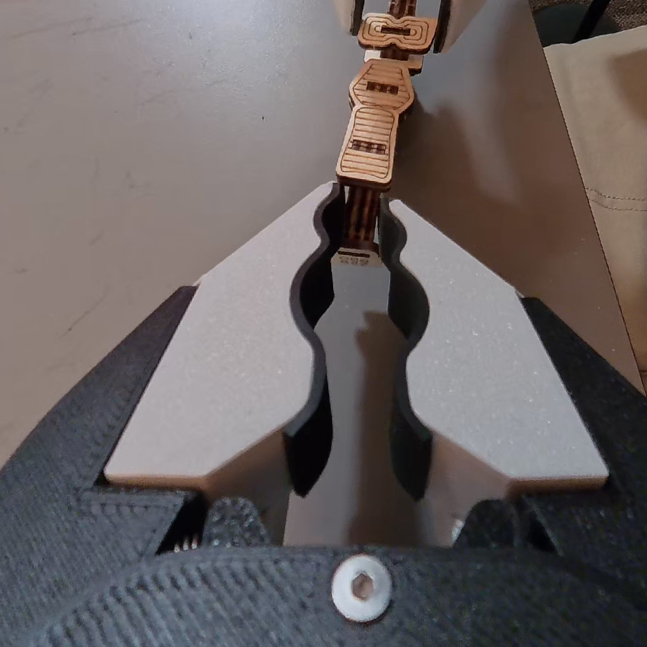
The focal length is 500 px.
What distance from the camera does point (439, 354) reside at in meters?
0.08

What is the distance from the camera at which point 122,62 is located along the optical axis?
192 millimetres

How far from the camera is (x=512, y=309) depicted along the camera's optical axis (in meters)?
0.09

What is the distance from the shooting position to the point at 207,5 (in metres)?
0.19

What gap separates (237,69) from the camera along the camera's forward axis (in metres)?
0.19

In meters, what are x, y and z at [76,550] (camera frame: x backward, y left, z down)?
(-0.064, 0.027, 0.024)

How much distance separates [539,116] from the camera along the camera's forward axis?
0.17 metres

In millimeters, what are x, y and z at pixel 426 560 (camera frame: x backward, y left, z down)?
(-56, -11, 24)

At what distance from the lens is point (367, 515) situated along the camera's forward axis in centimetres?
16.1

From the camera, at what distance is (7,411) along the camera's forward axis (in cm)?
17.6

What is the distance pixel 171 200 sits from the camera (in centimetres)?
18.2

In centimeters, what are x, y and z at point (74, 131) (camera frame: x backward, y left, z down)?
(-18.9, 9.2, -7.4)
